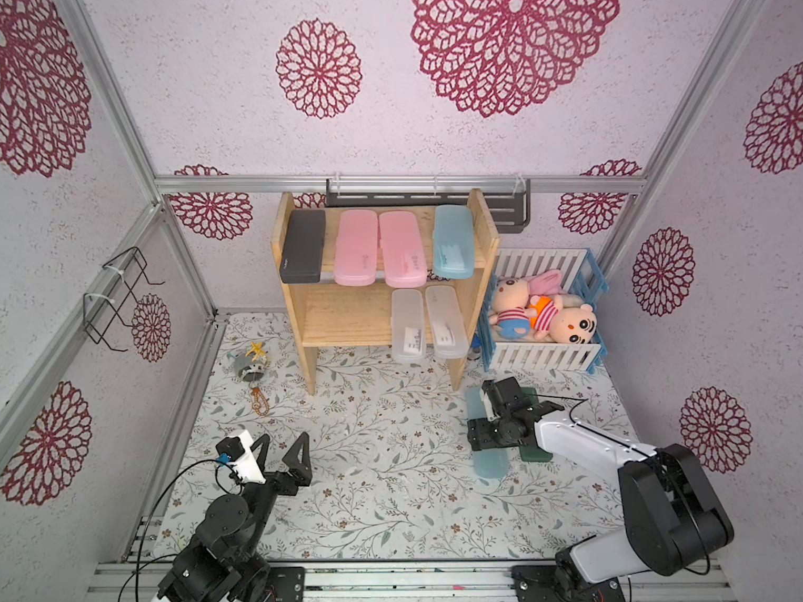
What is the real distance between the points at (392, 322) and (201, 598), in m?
0.609
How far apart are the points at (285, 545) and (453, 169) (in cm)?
92.7
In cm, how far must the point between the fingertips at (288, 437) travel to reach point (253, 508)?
14.6
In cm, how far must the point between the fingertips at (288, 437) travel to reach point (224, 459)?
14.6
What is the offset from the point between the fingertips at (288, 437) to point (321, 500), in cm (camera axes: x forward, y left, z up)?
13.7, -4.2, -17.2
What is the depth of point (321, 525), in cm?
83.5
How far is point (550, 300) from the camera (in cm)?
106.7
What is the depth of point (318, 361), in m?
1.121
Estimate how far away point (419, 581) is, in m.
0.765
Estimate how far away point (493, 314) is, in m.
1.116
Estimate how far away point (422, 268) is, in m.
0.680
